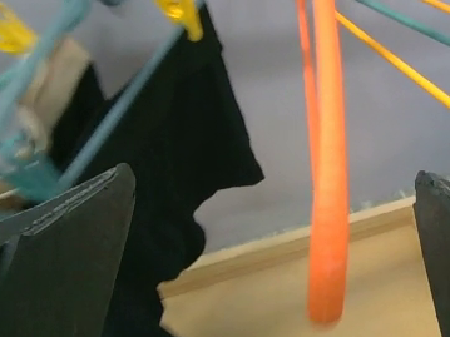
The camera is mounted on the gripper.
The horizontal offset in the image from the tool tip to the yellow peg located at (182, 10) is 8.1 cm to the left.
The yellow peg located at (182, 10) lies at roughly 37.1 cm from the camera.
